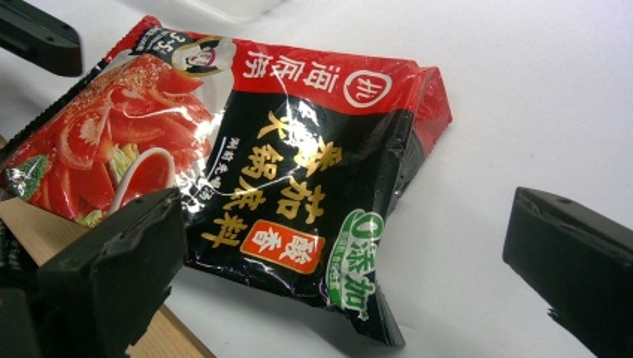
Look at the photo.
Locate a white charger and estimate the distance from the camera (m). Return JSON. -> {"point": null, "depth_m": null}
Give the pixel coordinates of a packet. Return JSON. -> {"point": [285, 149]}
